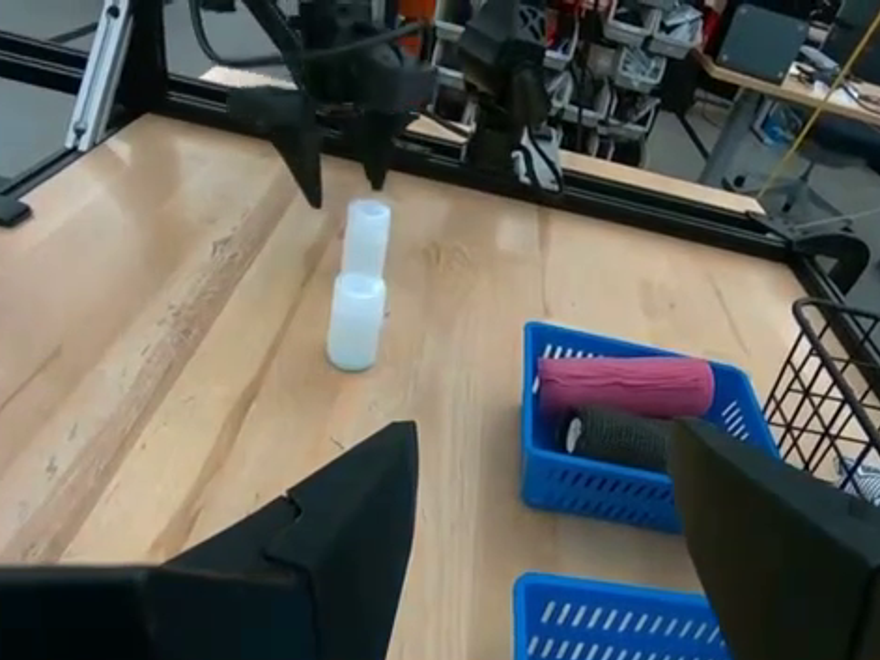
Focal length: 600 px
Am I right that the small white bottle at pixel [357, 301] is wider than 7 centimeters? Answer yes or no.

No

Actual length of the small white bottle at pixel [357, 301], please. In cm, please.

About 6.6 centimeters

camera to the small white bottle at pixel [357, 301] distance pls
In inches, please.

About 15.0 inches

